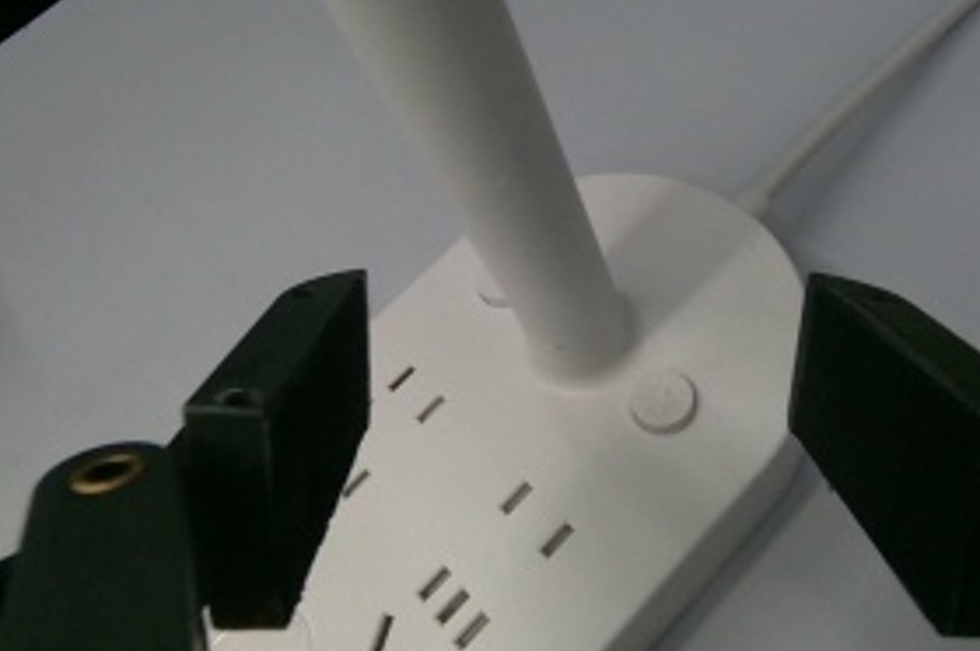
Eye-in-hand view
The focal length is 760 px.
1. Could you tell me the width of the small round button?
0.013 m
2. What's the depth to the white round lamp stem?
A: 0.109 m
B: 0.074 m
A
